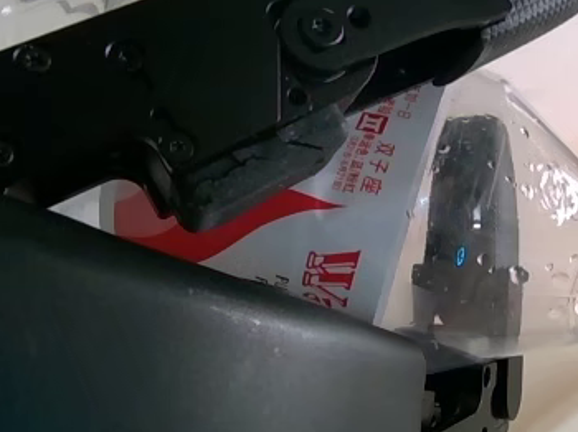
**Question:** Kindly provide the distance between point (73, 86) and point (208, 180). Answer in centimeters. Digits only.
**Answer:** 1.7

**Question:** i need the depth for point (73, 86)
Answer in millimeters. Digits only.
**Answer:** 72

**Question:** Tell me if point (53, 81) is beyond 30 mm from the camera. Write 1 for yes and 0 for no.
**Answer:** 1

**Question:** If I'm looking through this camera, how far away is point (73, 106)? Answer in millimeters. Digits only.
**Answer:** 72

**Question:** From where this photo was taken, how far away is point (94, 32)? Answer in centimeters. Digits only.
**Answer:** 7.3

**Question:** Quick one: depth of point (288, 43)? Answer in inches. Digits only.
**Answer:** 3.0

